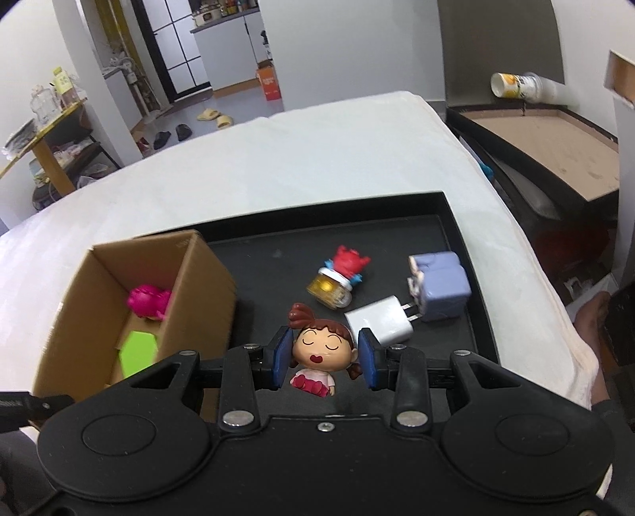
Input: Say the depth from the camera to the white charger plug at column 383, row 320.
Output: about 8.8 inches
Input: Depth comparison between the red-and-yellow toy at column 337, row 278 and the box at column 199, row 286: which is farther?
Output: the red-and-yellow toy
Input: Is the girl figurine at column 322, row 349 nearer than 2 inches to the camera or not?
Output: no
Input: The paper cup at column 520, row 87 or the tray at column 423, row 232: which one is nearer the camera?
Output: the tray
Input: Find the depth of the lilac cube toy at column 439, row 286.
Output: about 8.3 inches
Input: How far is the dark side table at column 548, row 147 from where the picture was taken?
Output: about 15.8 inches
